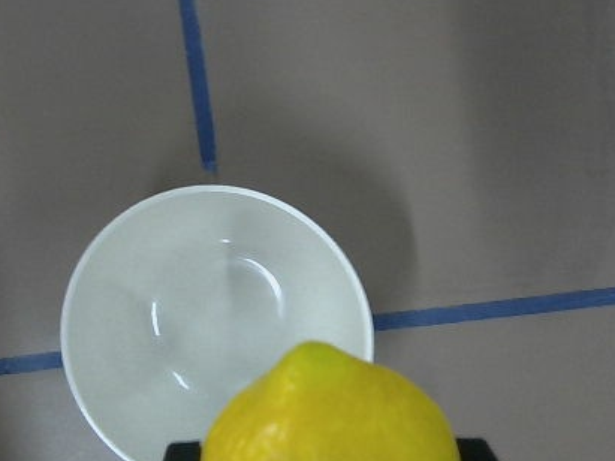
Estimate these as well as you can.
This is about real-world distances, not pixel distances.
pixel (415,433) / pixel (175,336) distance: 10.9 in
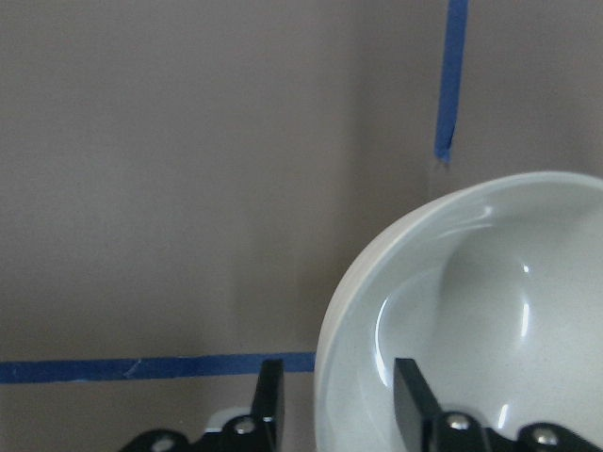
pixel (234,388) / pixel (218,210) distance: 3.6 in
